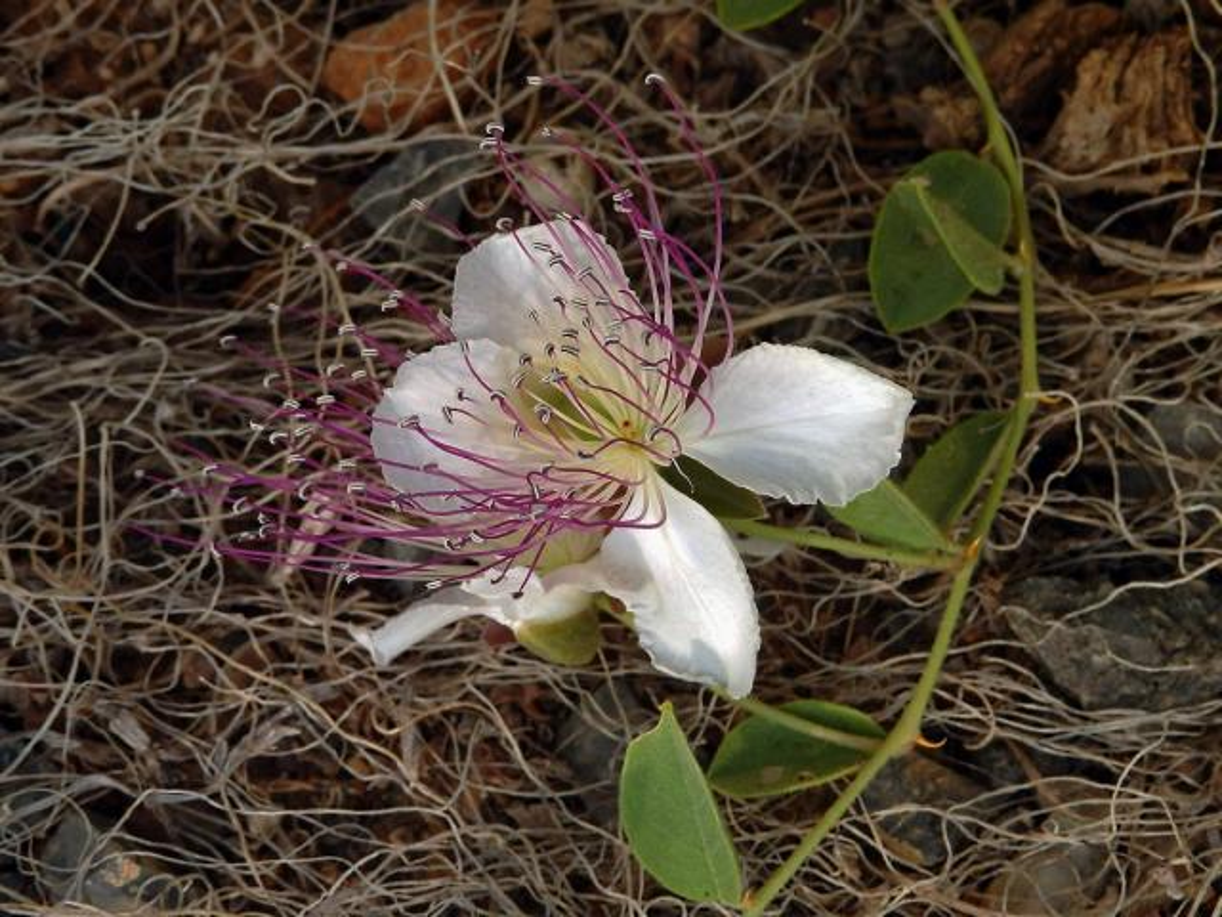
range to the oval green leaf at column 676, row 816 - 0.28 m
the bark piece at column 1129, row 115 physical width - 0.02 m
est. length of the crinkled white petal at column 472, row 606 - 0.03 m
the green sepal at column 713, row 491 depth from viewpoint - 0.28 m
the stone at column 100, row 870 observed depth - 0.32 m
